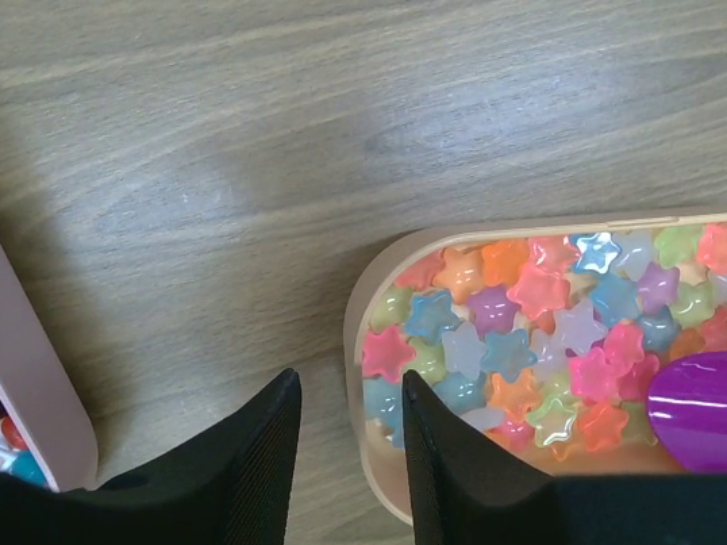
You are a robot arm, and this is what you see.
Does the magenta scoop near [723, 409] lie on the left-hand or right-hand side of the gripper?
right
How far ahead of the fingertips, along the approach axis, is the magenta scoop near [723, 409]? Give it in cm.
1.4
